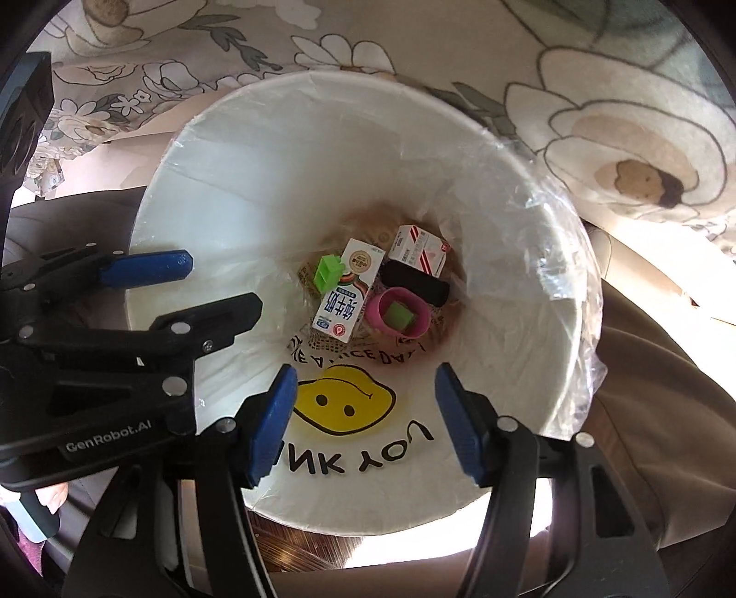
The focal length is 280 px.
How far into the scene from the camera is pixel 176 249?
0.16 metres

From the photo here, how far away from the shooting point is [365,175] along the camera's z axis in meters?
0.20

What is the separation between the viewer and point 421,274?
1.033 ft

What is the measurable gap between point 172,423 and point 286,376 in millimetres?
51

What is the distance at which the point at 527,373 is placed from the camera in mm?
113

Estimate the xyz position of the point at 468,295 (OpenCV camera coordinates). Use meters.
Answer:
(0.103, -0.006, 0.269)

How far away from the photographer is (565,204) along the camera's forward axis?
74 millimetres

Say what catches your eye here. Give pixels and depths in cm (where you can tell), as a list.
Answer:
- bright green brick (327, 273): 31.1 cm
- red-striped box (421, 251): 30.5 cm
- darker green block (398, 315): 32.8 cm
- flowered cloth (621, 115)
- white bin (257, 152): 14.5 cm
- pink cup (375, 313): 32.7 cm

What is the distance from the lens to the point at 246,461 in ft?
0.21

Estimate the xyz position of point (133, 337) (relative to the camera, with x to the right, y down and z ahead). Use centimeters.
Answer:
(-7.4, 1.2, 6.8)

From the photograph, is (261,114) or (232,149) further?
(232,149)

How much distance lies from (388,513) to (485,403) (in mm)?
101

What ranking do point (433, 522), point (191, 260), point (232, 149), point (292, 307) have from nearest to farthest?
point (433, 522) → point (232, 149) → point (191, 260) → point (292, 307)

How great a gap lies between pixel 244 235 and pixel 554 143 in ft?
0.71

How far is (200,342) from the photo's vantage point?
8.8 cm

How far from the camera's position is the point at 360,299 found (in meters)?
0.33

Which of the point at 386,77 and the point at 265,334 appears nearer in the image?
the point at 386,77

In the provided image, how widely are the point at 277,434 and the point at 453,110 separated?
0.13 meters
